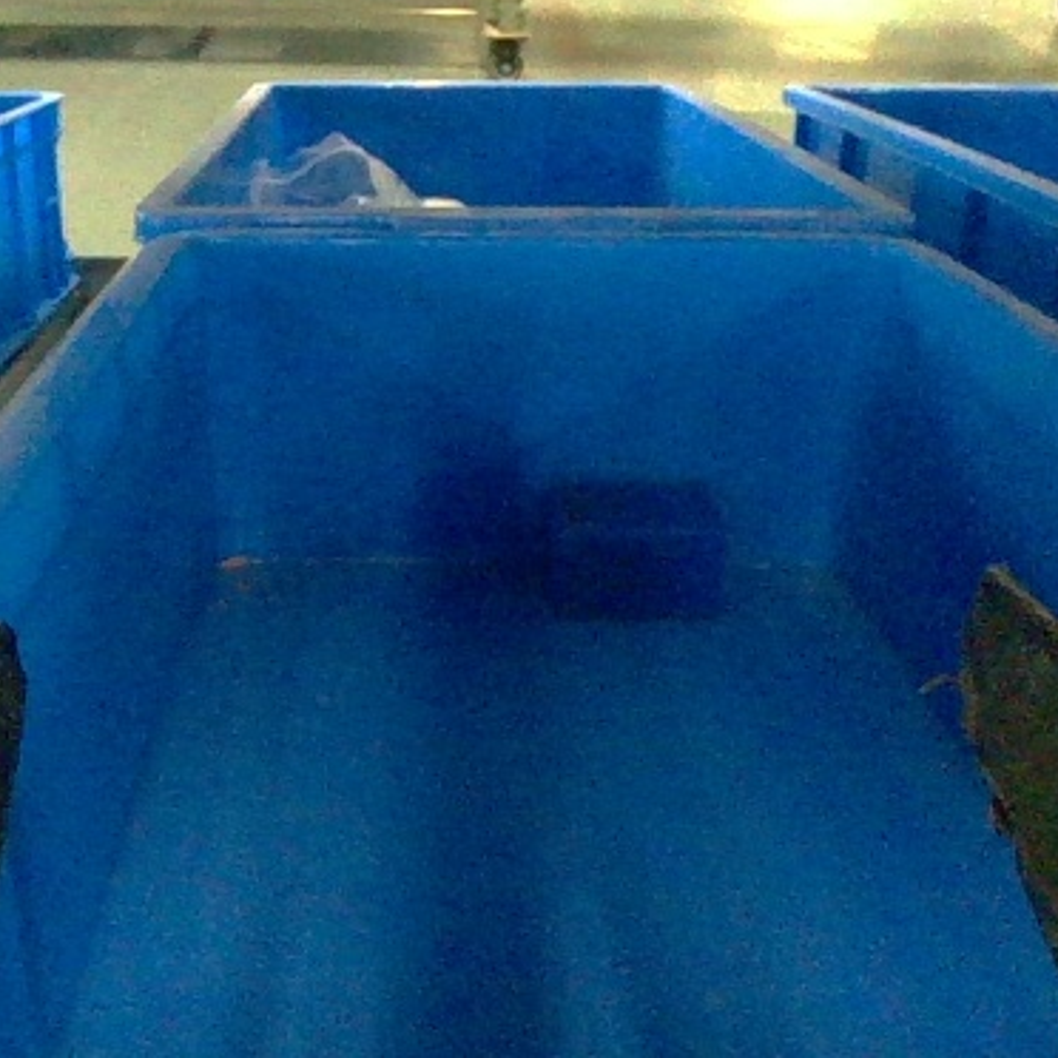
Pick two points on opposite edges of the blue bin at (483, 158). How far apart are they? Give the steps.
Real size ≈ 34.3 cm
Opposite edges: (185, 162), (805, 155)
Size in pixels = √((805 - 185)² + (162 - 155)²) = 620 px
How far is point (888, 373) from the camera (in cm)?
46.3
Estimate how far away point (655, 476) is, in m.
0.514
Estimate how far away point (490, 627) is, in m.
0.485
